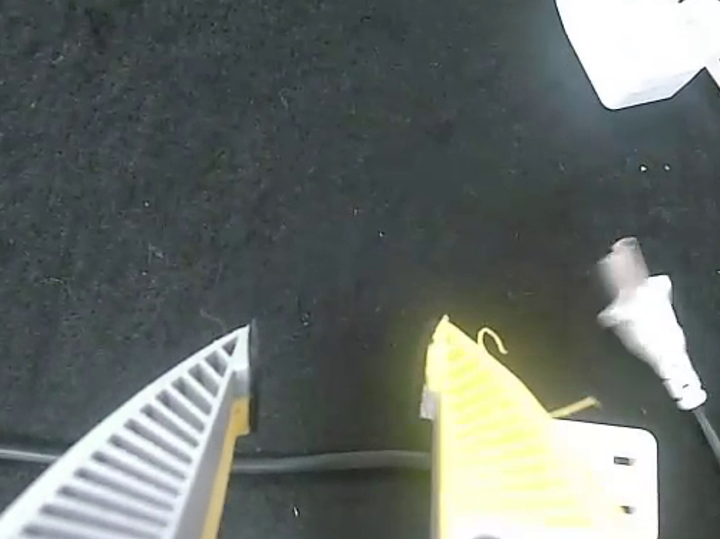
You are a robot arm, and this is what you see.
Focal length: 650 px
<question>delta depth the plug @ (649, 320) vs pixel (237, 503)? I need it in millimeters.</question>
<answer>roughly 36 mm</answer>
<question>Length of the straight line joining the plug @ (649, 320) and pixel (323, 506)? I need it in millimeters.</question>
<answer>roughly 112 mm</answer>
<question>Okay, pixel (247, 535) versus pixel (389, 242): which one's closer to the camera?</question>
<answer>pixel (247, 535)</answer>
<question>Estimate the camera's range to pixel (251, 55). I need it in millimeters.</question>
<answer>roughly 206 mm</answer>
<question>How far from the camera would you say pixel (383, 472) is? I need it in millimeters.</question>
<answer>roughly 179 mm</answer>
<question>Give me the depth of pixel (323, 506). I need it in millimeters.</question>
<answer>roughly 173 mm</answer>
<question>What depth does the camera see pixel (194, 201) at? I need it in millimeters.</question>
<answer>roughly 188 mm</answer>
